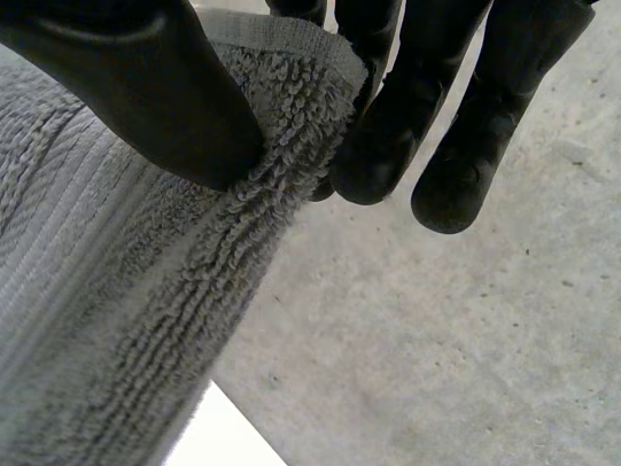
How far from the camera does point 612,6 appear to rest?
0.541 m

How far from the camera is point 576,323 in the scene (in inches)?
21.31

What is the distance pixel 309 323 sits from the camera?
652mm

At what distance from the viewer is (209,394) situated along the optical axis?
669 mm

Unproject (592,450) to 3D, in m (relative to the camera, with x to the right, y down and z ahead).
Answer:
(0.333, 0.256, 0.531)

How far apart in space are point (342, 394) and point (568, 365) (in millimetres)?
288

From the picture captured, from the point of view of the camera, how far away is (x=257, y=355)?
2.222ft

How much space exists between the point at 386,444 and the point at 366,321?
167 mm

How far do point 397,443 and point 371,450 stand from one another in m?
0.039

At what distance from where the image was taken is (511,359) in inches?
22.19

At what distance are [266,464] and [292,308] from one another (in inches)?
8.61

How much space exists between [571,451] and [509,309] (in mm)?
180

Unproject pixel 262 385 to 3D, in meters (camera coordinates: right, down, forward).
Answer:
(-0.072, 0.227, 0.673)

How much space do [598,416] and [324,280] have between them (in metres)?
0.370

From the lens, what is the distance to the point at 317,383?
645 mm

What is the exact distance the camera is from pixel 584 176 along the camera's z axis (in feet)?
1.784

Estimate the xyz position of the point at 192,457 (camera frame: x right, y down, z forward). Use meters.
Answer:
(-0.146, 0.278, 0.554)

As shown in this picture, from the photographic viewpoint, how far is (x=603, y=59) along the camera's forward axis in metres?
0.541
